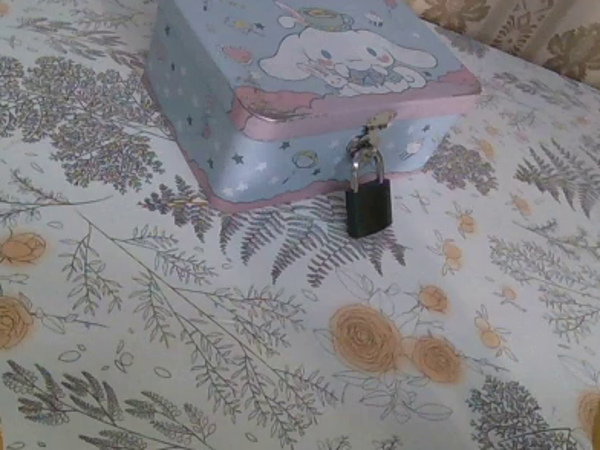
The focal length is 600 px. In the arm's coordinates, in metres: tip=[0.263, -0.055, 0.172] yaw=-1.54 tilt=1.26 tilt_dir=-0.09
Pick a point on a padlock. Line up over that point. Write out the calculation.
Padlock: at (366, 199)
Going straight down, the gripper lands: below the image
Offset right in the image ~ 0.097 m
Offset up in the image ~ 0.205 m
Image right, in the arm's axes = (cos(yaw), sin(yaw)) = (cos(-1.54), sin(-1.54)) = (0.031, -1.000)
Image up, in the arm's axes = (-sin(yaw), cos(yaw)) = (1.000, 0.031)
Move = offset right * image right + offset up * image up = 0.097 * (0.031, -1.000) + 0.205 * (1.000, 0.031) = (0.208, -0.091) m
Target = tip + move = (0.263, -0.055) + (0.208, -0.091) = (0.471, -0.146) m
Distance to move = sqrt(0.208**2 + (-0.091)**2) = 0.227 m
Already lined up (within 0.02 m)? 0.227 >= 0.02, so no
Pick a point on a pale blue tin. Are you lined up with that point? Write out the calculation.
Pale blue tin: at (294, 77)
Going straight down, the gripper lands: below the image
Offset right in the image ~ 0.033 m
Offset up in the image ~ 0.225 m
Image right, in the arm's axes = (cos(yaw), sin(yaw)) = (cos(-1.54), sin(-1.54)) = (0.031, -1.000)
Image up, in the arm's axes = (-sin(yaw), cos(yaw)) = (1.000, 0.031)
Move = offset right * image right + offset up * image up = 0.033 * (0.031, -1.000) + 0.225 * (1.000, 0.031) = (0.226, -0.026) m
Target = tip + move = (0.263, -0.055) + (0.226, -0.026) = (0.489, -0.081) m
Distance to move = sqrt(0.226**2 + (-0.026)**2) = 0.227 m
Lined up (within 0.02 m)? 0.227 >= 0.02, so no
